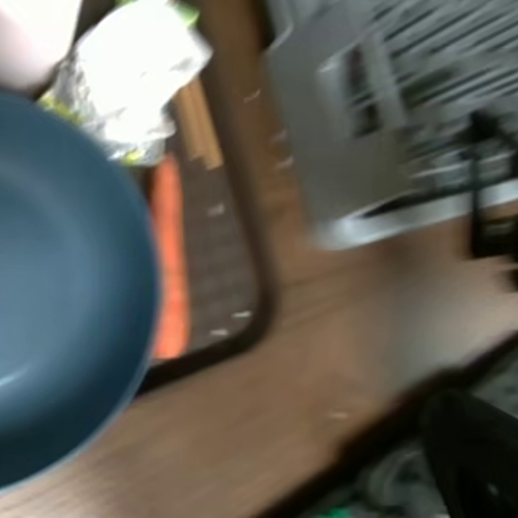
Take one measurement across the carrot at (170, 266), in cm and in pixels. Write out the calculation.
Real size ≈ 13.9 cm
Edges: (168, 157), (172, 357)
Apparent size = √((172 - 168)² + (357 - 157)²) = 200 px
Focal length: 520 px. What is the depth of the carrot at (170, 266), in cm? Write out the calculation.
Distance from the camera = focal length · real size / apparent size = 520 · 13.9 / 200 = 36.1 cm
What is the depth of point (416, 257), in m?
0.48
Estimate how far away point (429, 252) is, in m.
0.49
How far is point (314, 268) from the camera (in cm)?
42.1
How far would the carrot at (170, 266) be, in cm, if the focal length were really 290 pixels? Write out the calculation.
Distance from the camera = focal length · real size / apparent size = 290 · 13.9 / 200 = 20.2 cm
